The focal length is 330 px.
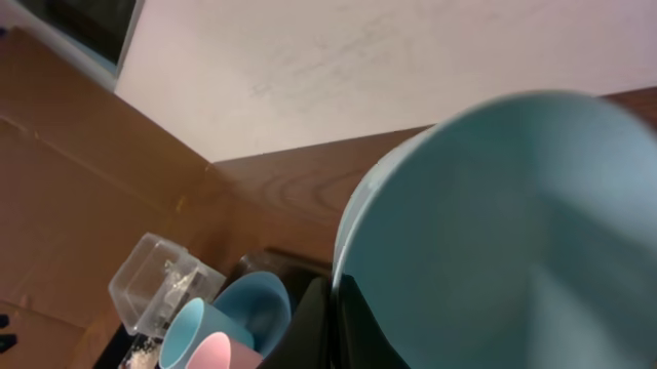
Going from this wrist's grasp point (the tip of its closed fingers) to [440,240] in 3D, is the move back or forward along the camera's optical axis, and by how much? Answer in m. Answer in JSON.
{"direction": "forward", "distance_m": 0.022}

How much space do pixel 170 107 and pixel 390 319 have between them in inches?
35.35

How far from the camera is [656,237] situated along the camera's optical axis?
10.0cm

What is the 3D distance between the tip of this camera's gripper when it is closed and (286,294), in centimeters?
27.1

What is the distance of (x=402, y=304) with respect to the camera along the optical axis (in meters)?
0.117

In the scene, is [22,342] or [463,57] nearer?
[463,57]

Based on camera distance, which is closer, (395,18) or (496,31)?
(496,31)

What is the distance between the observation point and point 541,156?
0.344ft

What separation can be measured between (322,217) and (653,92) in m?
0.357

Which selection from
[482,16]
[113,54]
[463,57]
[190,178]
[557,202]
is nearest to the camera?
[557,202]

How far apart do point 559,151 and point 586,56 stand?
0.232 metres

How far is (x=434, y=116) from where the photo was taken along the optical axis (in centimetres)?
41.0

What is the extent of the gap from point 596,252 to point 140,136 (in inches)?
44.94

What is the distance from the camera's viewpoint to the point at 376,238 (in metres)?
0.114

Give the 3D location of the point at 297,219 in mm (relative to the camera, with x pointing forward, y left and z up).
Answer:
(519, 44, -58)

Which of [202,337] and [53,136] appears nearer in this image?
[202,337]

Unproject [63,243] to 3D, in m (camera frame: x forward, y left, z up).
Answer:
(0.908, 0.723, -0.167)

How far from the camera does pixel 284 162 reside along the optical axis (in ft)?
2.260

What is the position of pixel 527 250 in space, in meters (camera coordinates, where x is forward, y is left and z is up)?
(0.117, -0.071, -0.024)

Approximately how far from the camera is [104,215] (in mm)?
965

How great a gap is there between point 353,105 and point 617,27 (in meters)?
0.289

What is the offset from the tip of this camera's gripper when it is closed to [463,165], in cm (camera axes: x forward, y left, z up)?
(1.4, -4.5, 4.1)

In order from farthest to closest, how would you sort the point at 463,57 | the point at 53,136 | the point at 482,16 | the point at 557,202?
the point at 53,136 → the point at 463,57 → the point at 482,16 → the point at 557,202

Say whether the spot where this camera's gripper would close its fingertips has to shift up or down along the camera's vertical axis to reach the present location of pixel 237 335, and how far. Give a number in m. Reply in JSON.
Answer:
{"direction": "down", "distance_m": 0.140}

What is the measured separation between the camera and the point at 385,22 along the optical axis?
0.333 meters

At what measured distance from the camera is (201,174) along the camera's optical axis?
3.677 feet

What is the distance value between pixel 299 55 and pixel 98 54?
735 mm
